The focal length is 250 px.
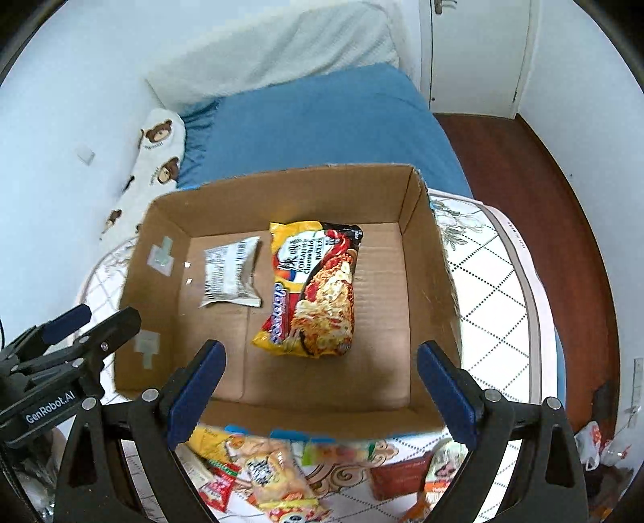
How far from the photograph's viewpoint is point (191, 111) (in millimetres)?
1169

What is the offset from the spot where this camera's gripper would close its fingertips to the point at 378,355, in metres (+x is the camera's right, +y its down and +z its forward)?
(0.069, 0.059, 0.141)

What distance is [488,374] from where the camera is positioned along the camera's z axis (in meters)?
0.235

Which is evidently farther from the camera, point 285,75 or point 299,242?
point 285,75

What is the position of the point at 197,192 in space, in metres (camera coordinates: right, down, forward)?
(-0.156, -0.103, 0.283)

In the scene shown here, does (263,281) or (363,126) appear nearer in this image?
(263,281)

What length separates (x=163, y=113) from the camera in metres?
1.044

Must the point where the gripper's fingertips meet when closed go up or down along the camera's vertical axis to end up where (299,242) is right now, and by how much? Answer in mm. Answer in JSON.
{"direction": "up", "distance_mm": 73}

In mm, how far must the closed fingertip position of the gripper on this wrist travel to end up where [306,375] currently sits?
172

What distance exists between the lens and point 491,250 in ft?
0.979

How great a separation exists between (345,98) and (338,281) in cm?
111.4

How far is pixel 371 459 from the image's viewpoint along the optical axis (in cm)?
23.6

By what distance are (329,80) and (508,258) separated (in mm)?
1284

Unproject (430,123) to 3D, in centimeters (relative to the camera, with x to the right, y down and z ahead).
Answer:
(50.8, -66.9, 89.2)

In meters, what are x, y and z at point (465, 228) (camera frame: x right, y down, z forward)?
(0.220, -0.065, 0.323)

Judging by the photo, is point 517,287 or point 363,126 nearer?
point 517,287

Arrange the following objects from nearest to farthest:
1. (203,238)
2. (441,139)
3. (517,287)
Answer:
(517,287) → (203,238) → (441,139)

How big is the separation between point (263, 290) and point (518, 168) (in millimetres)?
1765

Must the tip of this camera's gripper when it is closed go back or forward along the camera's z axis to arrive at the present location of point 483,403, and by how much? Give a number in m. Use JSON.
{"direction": "back", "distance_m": 0.070}

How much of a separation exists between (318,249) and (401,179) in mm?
129

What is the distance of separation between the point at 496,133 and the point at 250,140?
168.1 centimetres

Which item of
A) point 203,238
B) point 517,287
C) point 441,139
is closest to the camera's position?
point 517,287

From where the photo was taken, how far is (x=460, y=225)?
0.327 metres

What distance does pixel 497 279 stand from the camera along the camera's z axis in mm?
273

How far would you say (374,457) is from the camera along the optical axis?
237mm

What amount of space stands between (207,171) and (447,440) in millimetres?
1235

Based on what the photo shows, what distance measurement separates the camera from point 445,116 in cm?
137.1
